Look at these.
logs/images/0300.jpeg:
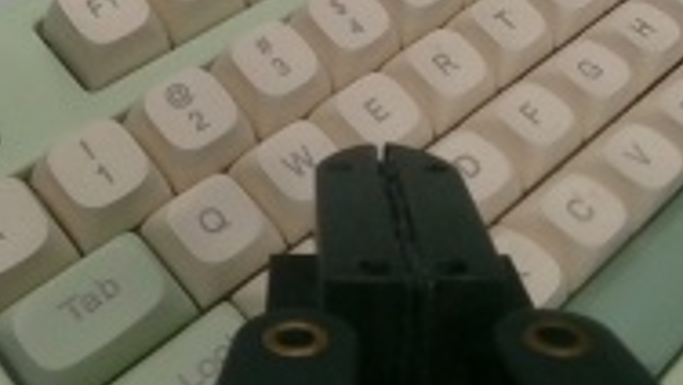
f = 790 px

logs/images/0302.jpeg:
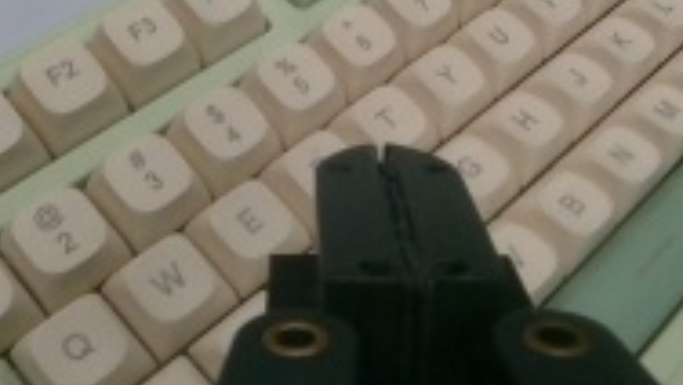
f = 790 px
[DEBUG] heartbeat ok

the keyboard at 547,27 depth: 18.8 cm
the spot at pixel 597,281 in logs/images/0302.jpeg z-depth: 15.4 cm
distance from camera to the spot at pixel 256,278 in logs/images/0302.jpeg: 14.4 cm
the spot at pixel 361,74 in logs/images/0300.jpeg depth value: 15.4 cm
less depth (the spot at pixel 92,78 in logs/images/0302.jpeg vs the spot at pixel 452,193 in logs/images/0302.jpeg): the spot at pixel 452,193 in logs/images/0302.jpeg
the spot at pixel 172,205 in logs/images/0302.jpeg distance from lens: 14.5 cm
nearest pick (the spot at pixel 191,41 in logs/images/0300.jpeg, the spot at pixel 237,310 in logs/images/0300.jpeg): the spot at pixel 237,310 in logs/images/0300.jpeg
